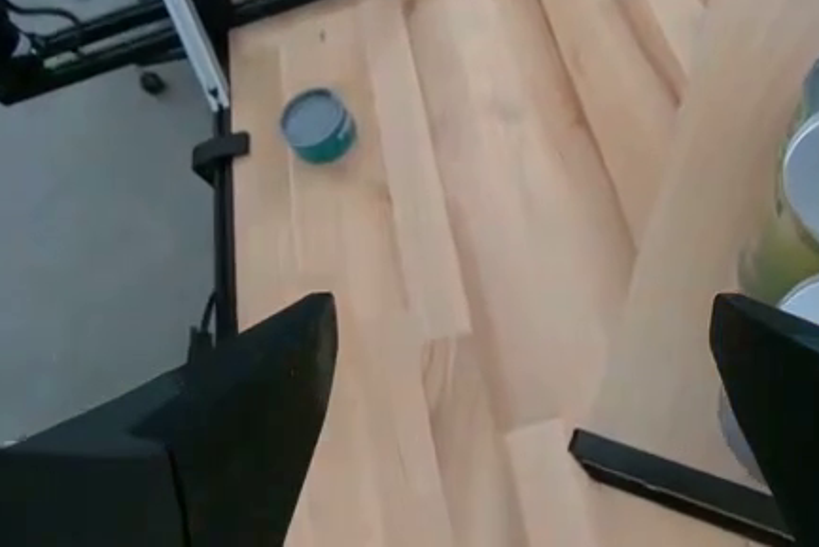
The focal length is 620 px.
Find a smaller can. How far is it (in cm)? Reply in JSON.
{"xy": [318, 122], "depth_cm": 56.2}
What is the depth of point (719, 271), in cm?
30.9
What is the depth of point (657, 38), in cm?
56.0
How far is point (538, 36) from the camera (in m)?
0.591
